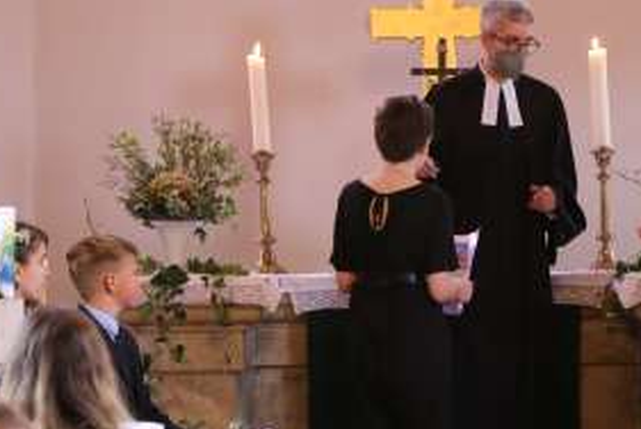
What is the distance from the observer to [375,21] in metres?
10.6

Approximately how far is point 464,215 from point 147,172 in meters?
1.32

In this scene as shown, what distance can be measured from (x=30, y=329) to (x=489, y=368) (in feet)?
12.6

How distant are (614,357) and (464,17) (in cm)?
190

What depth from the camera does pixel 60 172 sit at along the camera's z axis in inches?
450

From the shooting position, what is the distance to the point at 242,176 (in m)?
10.2

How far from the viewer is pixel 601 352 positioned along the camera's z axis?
9.33 meters

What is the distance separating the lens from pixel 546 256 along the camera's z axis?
9.28m

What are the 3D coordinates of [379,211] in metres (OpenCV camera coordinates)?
(0.21, -0.01, 8.37)

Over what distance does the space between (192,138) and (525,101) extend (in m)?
1.56

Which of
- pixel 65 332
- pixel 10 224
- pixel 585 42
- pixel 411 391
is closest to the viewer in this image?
pixel 65 332

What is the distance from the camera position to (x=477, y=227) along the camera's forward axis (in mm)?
9235

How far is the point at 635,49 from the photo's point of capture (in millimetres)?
11142

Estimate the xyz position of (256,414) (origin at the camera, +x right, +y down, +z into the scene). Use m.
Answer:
(-0.25, 0.78, 9.26)

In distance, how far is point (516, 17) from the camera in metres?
9.10

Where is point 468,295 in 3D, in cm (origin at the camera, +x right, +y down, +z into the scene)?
(52, 29, 833)

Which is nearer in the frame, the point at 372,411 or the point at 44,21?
the point at 372,411

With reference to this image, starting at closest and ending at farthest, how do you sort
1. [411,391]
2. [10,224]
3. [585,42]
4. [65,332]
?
1. [65,332]
2. [10,224]
3. [411,391]
4. [585,42]

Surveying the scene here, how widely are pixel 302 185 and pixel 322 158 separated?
0.16m

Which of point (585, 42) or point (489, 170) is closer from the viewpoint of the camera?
point (489, 170)

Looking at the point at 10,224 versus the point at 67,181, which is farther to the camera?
the point at 67,181

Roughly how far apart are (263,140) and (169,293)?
29.9 inches

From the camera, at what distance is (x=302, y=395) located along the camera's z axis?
9281 millimetres
